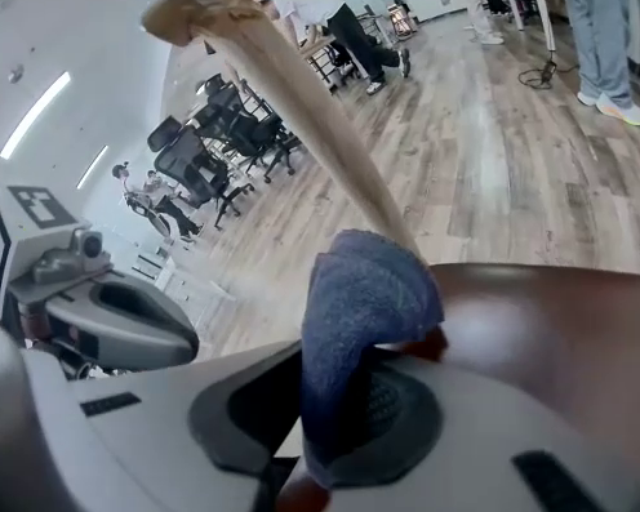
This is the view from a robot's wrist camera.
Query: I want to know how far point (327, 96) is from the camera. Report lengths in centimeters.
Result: It's about 7.7 cm away.
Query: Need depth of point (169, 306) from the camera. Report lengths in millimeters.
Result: Somewhere near 128 mm.
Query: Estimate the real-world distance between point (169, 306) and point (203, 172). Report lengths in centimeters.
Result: About 197.5 cm apart.
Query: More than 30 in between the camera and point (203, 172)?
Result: yep
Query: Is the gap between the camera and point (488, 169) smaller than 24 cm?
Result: nope
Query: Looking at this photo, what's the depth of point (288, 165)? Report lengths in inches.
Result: It's roughly 64.7 in from the lens.
